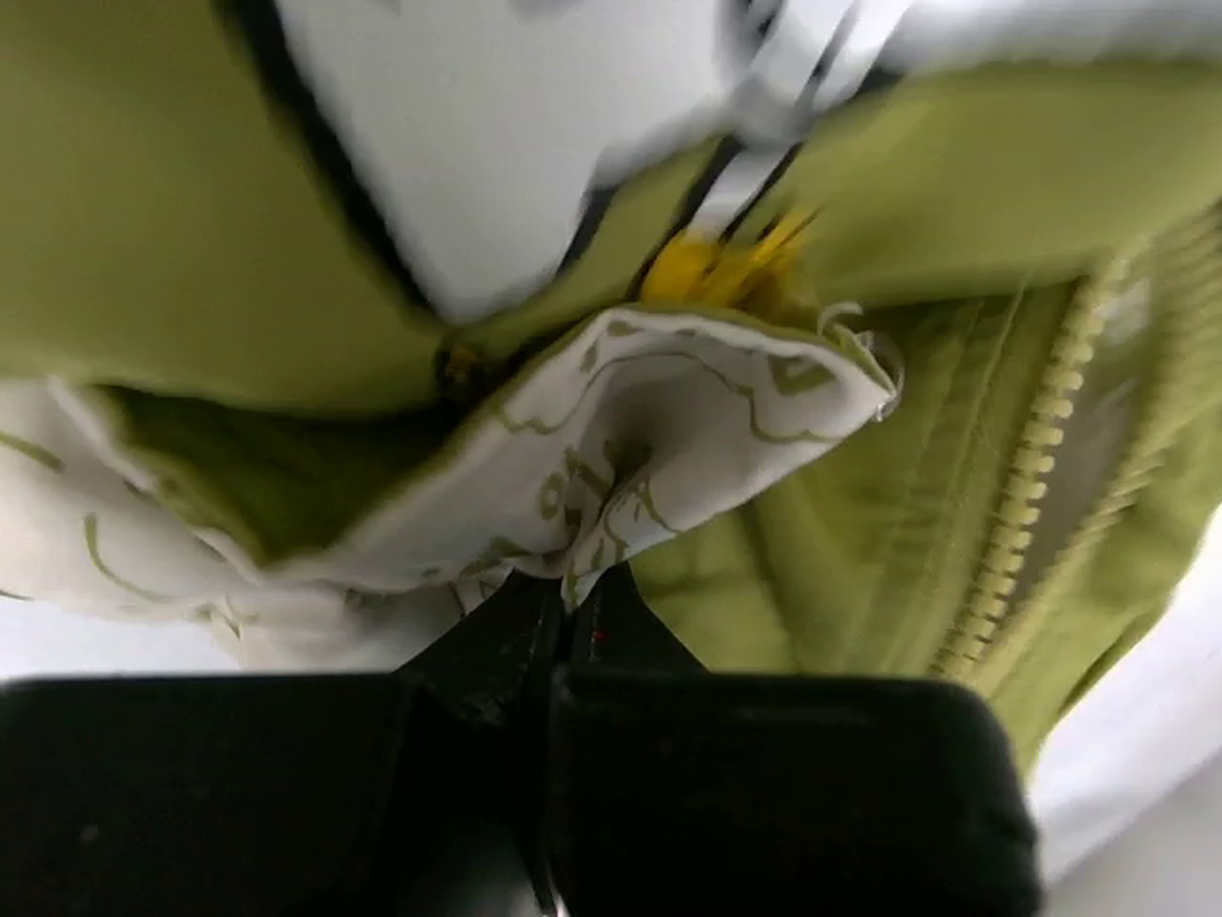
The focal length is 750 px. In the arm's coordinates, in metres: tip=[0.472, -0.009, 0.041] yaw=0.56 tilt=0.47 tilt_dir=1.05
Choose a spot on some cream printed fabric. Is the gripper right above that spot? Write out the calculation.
Cream printed fabric: pixel (648, 432)
Going straight down, the gripper lands at: (580, 549)
Gap right in the picture ≈ 0.006 m
Gap up in the picture ≈ 0.038 m
Picture right, in the arm's axes = (cos(yaw), sin(yaw)) = (cos(0.56), sin(0.56)) = (0.847, 0.531)
Picture up, in the arm's axes = (-sin(yaw), cos(yaw)) = (-0.531, 0.847)
Move = gap right × picture right + gap up × picture up = 0.006 × (0.847, 0.531) + 0.038 × (-0.531, 0.847) = (-0.015, 0.035) m
Goal = tip + move = (0.472, -0.009) + (-0.015, 0.035) = (0.457, 0.026) m
Length of the move = √((-0.015)² + 0.035²) = 0.038 m
Lined up (within 0.02 m)? 0.038 ≥ 0.02, so no
